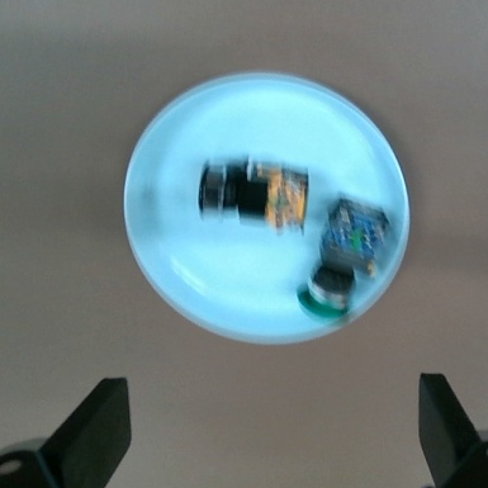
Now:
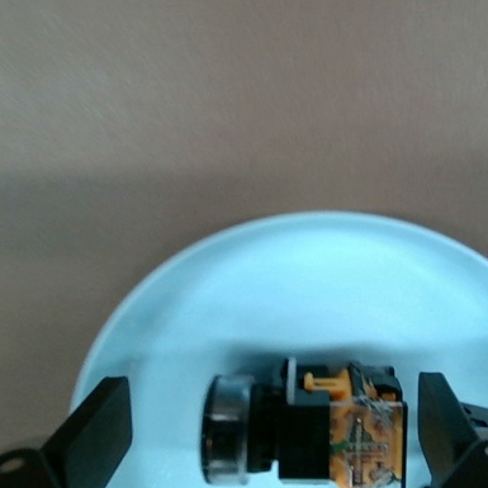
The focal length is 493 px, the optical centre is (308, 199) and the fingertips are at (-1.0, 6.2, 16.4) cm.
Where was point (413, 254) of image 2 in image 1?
[327, 107]
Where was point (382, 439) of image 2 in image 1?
[294, 201]
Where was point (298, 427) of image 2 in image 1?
[251, 192]
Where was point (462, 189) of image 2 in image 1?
[359, 73]
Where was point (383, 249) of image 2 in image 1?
[309, 102]
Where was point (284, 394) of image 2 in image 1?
[246, 176]
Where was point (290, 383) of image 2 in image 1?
[249, 169]
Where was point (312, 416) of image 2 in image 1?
[259, 188]
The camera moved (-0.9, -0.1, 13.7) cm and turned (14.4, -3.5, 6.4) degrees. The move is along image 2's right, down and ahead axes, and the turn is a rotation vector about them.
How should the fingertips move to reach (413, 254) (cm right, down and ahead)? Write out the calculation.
In image 1: (327, 107)
Lens distortion: small
With the camera's turn undone = (327, 107) rotated by (-14.4, 3.5, -6.4) degrees = (353, 228)
Shift in x = 353 - 413 = -60 px
Pixels from centre = 353 - 308 = 45 px
Depth = (focal length * move right - pixels from centre * move ahead) / shift = (493 * (-0.9) - 45 * 13.7) / (-60) = (-443.7 - 616.5) / (-60) = -1060.2 / (-60) = 17.7 cm
Right of the camera = (x - centre x) * depth / focal length = (413 - 308) * 17.7 / 493 = 3.8 cm
Down from the camera = (y - centre y) * depth / focal length = (254 - 199) * 17.7 / 493 = 2.0 cm
From the fingertips = (right, down, depth) - fingertips = (3.8, 2.0, 17.7) - (-1.0, 6.2, 16.4) = (4.8, -4.2, 1.3) cm
Between the fingers? no
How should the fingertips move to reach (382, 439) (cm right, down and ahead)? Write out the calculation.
In image 1: (294, 201)
Lens distortion: small
With the camera's turn undone = (294, 201) rotated by (-14.4, 3.5, -6.4) degrees = (332, 327)
Shift in y = 327 - 439 = -112 px
Pixels from centre = 327 - 199 = 128 px
Depth = (focal length * move down - pixels from centre * move ahead) / shift = (493 * (-0.1) - 128 * 13.7) / (-112) = (-49.3 - 1753.6) / (-112) = -1802.9 / (-112) = 16.1 cm
Right of the camera = (x - centre x) * depth / focal length = (382 - 308) * 16.1 / 493 = 2.4 cm
Down from the camera = (y - centre y) * depth / focal length = (439 - 199) * 16.1 / 493 = 7.8 cm
From the fingertips = (right, down, depth) - fingertips = (2.4, 7.8, 16.1) - (-1.0, 6.2, 16.4) = (3.4, 1.6, -0.3) cm
Between the fingers? maybe
